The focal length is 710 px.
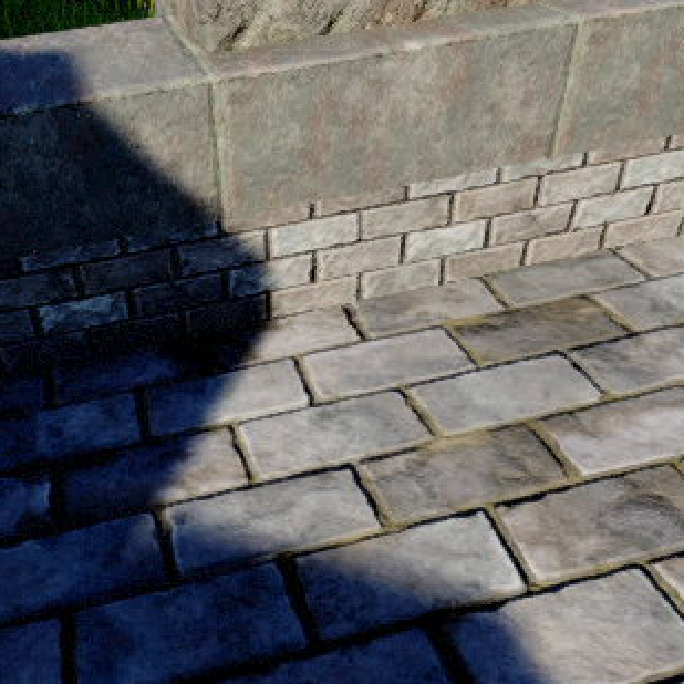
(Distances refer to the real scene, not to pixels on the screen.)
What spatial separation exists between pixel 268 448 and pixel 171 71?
1.33 metres

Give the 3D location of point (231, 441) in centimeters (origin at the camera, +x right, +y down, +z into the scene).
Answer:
(-40, 34, 246)

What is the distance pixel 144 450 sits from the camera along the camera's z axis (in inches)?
94.5

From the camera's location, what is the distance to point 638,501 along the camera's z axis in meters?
2.38

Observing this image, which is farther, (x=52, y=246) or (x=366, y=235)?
(x=366, y=235)

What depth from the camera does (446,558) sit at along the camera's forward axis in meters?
2.14

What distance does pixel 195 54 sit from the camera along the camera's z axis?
8.13ft

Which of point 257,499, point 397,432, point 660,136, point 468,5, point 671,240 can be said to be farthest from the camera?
point 671,240

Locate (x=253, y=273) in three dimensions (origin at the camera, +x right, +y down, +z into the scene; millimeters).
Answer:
(-368, -278, 2802)

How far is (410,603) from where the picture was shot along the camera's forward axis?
203 cm

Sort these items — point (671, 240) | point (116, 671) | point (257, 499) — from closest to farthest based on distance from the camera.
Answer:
point (116, 671) < point (257, 499) < point (671, 240)

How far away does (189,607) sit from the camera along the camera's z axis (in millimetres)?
1948

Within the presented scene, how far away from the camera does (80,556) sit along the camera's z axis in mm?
2040

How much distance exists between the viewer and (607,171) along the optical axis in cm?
316

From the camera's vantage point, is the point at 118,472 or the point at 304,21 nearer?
the point at 118,472

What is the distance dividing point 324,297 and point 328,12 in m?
1.12

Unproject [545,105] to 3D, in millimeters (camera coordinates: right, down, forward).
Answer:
(737, -905, 2832)

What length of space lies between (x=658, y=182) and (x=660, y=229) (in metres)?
0.26

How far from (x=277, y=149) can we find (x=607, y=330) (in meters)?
1.47

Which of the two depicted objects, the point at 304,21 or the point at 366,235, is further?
the point at 366,235

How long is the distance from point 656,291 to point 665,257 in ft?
0.94

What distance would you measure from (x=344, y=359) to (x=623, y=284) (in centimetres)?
126

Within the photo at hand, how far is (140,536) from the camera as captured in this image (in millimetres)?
2115
